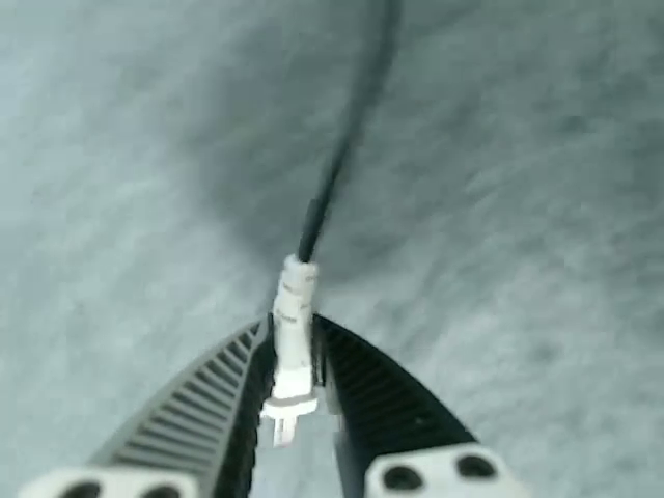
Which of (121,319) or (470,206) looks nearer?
(470,206)

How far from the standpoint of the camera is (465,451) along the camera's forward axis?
0.251 ft

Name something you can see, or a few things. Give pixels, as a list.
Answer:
- two-prong plug (296, 299)

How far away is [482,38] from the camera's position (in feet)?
0.354

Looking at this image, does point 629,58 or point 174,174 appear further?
point 174,174

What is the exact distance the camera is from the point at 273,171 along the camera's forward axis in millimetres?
128

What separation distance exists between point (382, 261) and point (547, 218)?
0.044 meters

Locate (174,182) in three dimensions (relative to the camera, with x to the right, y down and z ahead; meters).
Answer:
(-0.044, -0.020, 0.134)

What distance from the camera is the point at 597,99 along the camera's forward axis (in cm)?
10.8

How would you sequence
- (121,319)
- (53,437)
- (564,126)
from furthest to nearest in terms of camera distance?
(53,437) → (121,319) → (564,126)

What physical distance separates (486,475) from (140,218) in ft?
0.372

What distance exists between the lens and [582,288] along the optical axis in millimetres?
123

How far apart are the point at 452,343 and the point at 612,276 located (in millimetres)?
45

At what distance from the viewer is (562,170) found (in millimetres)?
114

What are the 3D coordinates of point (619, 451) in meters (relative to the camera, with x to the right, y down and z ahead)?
(0.083, 0.058, 0.135)

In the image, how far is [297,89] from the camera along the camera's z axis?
4.69 inches

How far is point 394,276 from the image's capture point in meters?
0.132

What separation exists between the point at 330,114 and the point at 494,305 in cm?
6.8
